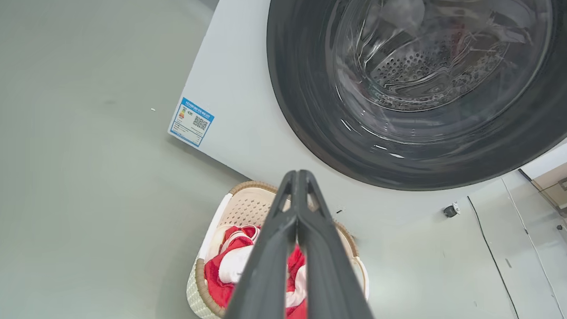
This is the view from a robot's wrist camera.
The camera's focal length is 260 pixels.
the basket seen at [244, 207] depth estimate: 501 mm
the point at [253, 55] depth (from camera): 434 mm
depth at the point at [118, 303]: 401 mm
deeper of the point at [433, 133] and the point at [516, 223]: The point at [516, 223]
